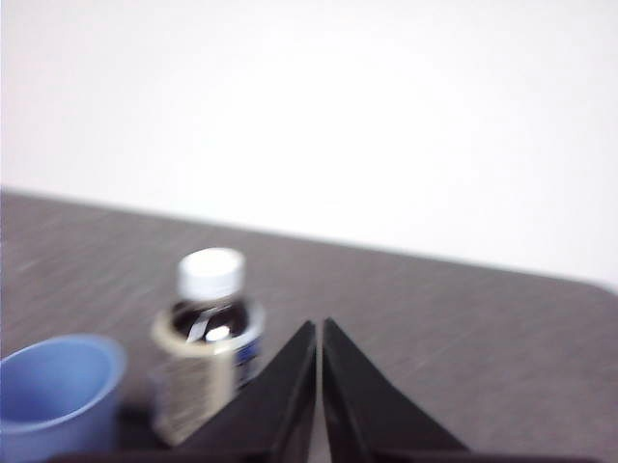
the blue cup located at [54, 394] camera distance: 13 inches
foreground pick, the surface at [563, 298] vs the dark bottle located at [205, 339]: The dark bottle located at [205, 339]
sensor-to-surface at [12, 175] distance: 31 inches
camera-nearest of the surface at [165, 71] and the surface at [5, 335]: The surface at [5, 335]
